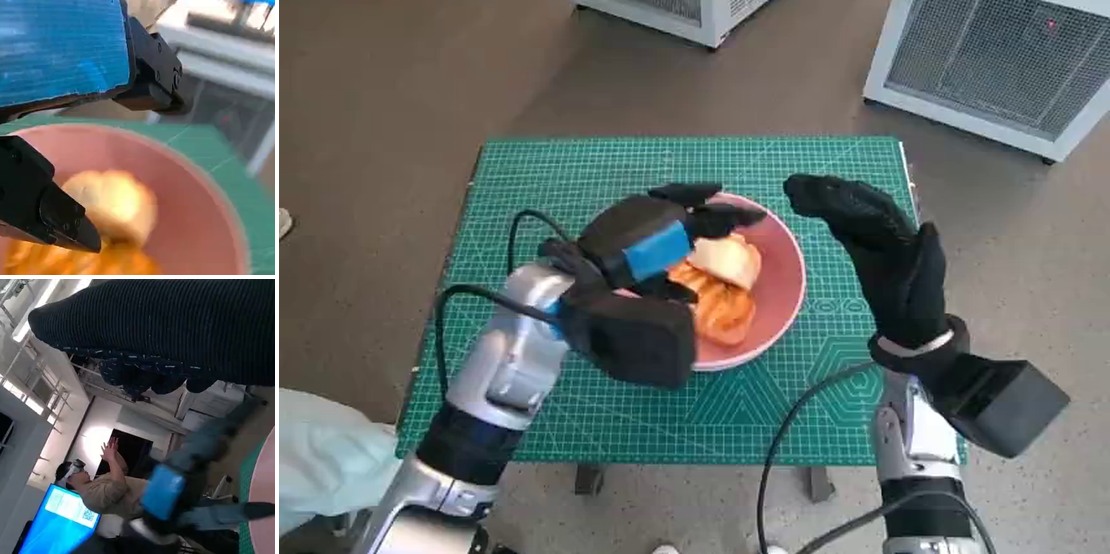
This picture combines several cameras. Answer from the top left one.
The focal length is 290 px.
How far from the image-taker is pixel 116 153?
0.27 m

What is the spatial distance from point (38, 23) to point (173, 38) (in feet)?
2.94

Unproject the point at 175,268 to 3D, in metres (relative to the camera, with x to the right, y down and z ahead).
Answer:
(0.030, 0.105, 0.229)

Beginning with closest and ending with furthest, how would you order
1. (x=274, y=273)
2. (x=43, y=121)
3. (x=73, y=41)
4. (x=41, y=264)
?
1. (x=73, y=41)
2. (x=41, y=264)
3. (x=274, y=273)
4. (x=43, y=121)

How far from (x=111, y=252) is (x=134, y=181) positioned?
64 mm

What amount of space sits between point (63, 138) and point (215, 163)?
266 millimetres

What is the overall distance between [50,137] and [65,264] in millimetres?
105

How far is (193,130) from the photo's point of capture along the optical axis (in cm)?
51.4

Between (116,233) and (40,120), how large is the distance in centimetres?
25.7

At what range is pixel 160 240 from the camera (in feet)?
0.83

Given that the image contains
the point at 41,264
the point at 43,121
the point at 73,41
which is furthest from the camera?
the point at 43,121

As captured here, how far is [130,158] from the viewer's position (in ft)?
0.89

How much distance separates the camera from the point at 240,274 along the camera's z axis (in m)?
0.18

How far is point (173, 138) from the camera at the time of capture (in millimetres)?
476

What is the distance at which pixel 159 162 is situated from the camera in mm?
263

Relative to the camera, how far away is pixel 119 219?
0.722ft

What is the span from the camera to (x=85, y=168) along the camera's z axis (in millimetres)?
269

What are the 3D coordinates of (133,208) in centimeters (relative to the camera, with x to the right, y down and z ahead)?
(-0.3, 5.7, 23.2)

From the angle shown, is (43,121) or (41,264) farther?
(43,121)

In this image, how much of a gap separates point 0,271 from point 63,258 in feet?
0.15

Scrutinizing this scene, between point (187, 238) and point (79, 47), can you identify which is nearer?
point (79, 47)

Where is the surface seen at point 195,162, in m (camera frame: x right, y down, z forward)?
(0.086, 0.037, 0.431)

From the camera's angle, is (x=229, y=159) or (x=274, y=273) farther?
(x=229, y=159)
